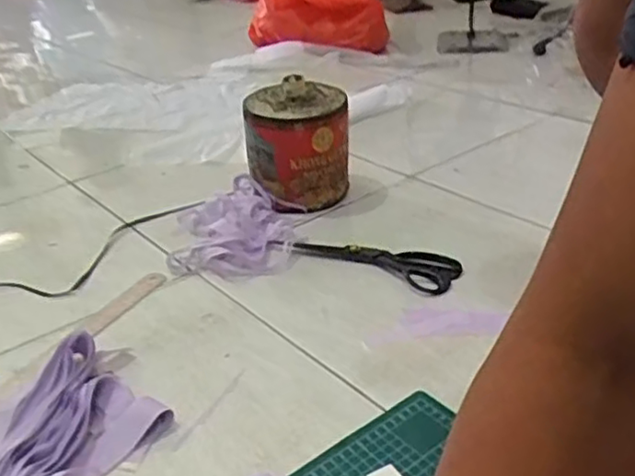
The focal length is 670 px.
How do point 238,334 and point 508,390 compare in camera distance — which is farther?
point 238,334

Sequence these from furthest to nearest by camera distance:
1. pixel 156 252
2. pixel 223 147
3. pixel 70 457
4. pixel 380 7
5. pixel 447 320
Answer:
1. pixel 380 7
2. pixel 223 147
3. pixel 156 252
4. pixel 447 320
5. pixel 70 457

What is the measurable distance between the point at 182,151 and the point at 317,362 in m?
0.615

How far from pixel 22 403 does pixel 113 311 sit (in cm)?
17.8

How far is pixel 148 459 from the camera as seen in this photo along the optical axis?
0.569 m

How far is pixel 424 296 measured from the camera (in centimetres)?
75.8

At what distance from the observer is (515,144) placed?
3.731ft

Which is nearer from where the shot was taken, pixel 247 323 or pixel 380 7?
pixel 247 323

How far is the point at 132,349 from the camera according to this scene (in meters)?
0.702

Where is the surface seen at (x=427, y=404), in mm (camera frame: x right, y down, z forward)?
(101, 153, 610)

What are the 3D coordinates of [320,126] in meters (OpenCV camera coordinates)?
(0.004, -0.153, 0.911)

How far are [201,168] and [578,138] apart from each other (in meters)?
0.652

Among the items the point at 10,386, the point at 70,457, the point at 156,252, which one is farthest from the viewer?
the point at 156,252

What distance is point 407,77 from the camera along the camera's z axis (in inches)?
61.61

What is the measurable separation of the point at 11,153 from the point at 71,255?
1.353ft

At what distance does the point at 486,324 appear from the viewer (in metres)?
0.704

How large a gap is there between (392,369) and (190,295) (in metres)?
0.262

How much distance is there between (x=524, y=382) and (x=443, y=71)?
1.501 metres

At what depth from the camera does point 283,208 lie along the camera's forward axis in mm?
950

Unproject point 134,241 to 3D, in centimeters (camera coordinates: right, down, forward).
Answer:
(-25.4, 0.4, 92.5)

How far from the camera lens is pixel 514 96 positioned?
1.651 m

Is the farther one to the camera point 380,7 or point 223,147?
point 380,7

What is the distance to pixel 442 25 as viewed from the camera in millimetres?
2119
